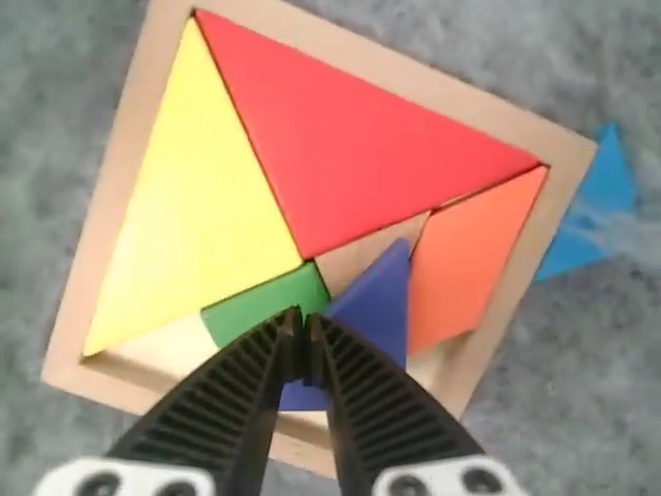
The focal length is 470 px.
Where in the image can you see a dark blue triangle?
(372,300)

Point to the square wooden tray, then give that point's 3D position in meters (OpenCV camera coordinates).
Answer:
(101, 233), at (-0.061, -0.003, 0.129)

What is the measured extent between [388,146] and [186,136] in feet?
0.17

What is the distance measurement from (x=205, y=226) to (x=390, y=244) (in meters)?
0.05

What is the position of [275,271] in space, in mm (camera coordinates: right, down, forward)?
(-14, 8, 131)

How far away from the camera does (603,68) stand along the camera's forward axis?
0.13 m

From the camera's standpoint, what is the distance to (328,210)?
5.03 inches

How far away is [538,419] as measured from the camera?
152 millimetres

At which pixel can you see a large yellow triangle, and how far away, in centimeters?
(197, 207), 12.7 centimeters

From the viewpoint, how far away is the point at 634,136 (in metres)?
0.13

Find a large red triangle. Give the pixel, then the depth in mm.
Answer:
(341,144), 124 mm

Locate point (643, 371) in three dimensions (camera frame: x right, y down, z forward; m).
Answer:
(0.101, 0.041, 0.149)

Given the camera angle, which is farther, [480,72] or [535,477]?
[535,477]

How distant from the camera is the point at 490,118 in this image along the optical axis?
12.5cm

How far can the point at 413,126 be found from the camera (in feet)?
0.41

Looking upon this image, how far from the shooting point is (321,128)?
0.12m

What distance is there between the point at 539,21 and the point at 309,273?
9.2cm

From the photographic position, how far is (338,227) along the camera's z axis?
0.13 m
